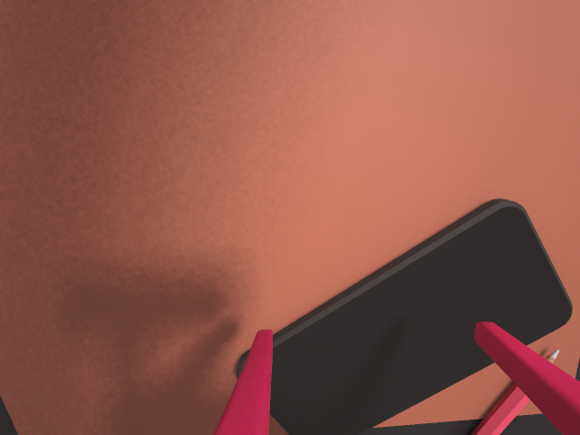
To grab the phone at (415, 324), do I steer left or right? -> right
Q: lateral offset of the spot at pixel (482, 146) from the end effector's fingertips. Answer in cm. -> right: 5.3
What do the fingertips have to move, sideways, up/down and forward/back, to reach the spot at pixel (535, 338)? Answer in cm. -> right: 8.7, then down: 2.9, then forward: 3.2
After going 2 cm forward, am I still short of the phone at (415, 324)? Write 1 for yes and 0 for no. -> 1
